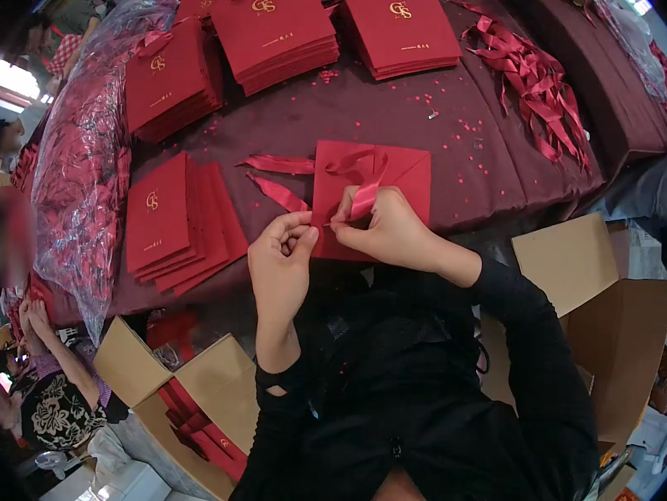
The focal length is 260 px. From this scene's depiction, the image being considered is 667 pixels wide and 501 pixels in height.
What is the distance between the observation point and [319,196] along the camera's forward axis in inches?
10.96

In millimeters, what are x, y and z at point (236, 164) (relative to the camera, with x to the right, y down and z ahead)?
(-131, -114, 313)

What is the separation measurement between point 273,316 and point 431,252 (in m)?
0.169

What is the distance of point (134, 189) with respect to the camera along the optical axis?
0.312m

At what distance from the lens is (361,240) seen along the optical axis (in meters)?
0.245

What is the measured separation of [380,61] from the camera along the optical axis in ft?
0.872

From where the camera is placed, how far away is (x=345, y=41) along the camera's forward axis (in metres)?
0.298

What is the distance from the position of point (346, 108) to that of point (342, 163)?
88 millimetres

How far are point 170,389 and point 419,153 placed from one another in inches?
34.62

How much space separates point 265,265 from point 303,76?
27.1 cm

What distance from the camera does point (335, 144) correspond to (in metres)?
0.278

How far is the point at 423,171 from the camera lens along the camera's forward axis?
0.932 ft

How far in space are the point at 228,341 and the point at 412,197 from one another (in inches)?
18.45

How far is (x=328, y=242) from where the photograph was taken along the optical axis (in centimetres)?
28.9

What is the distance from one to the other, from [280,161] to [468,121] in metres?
0.259

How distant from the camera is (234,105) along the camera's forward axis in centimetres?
31.4

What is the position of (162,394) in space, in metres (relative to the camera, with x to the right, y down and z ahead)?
(-0.549, 0.454, 0.581)

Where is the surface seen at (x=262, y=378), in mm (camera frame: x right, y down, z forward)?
(-97, 171, 304)
